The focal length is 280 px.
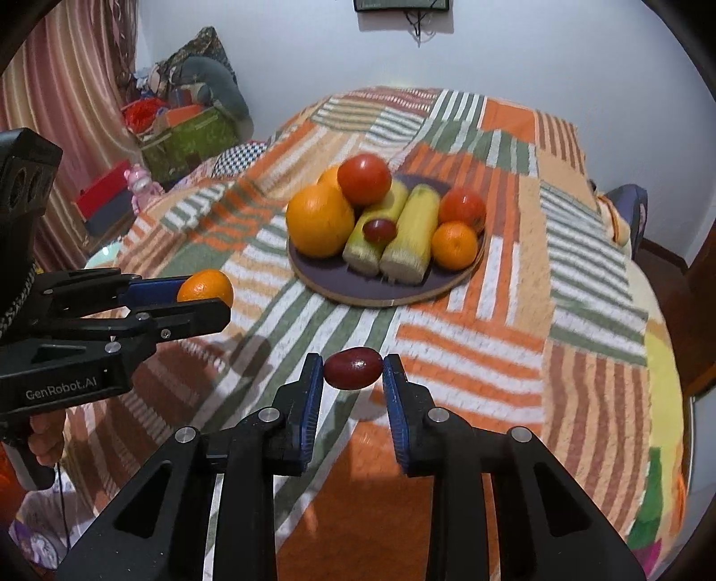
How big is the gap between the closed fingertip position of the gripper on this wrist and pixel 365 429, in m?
0.050

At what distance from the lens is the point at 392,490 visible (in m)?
0.123

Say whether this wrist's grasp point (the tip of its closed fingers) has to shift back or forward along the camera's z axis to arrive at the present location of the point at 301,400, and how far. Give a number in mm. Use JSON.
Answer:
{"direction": "back", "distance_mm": 44}

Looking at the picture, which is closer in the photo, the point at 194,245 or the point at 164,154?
the point at 194,245

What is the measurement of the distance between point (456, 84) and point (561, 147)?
2.731ft

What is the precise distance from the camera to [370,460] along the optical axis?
0.452 feet

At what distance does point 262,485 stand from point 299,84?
1564 mm

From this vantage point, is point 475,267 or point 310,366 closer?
point 310,366

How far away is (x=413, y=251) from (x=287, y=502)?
190 mm

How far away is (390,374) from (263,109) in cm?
167.2

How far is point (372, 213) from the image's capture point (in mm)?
241

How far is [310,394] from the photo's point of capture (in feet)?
0.294

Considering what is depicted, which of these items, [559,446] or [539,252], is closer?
[559,446]

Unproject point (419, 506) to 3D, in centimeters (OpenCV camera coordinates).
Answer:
(3.7, 11.3, 11.4)

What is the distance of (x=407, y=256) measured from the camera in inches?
7.96

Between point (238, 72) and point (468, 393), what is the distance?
5.770ft

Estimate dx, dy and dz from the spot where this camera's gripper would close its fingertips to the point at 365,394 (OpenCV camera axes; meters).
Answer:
(0.009, 0.025, 0.038)

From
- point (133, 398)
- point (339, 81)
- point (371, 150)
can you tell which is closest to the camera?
point (133, 398)

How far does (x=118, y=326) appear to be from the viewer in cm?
8.1

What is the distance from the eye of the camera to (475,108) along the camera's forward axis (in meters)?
0.428

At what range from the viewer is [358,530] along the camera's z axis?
106 millimetres

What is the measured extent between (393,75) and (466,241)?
48.34 inches

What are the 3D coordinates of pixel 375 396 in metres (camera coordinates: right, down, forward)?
(0.016, 0.062, 0.165)

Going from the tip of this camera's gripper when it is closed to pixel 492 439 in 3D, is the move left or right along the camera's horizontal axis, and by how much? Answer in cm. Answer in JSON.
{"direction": "right", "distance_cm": 4.1}

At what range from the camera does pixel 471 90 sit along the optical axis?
0.879 meters

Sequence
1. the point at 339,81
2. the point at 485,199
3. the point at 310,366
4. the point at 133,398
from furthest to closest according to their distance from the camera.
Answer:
the point at 339,81
the point at 485,199
the point at 133,398
the point at 310,366

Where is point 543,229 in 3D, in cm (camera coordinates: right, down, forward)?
(21.6, -7.5, 24.8)
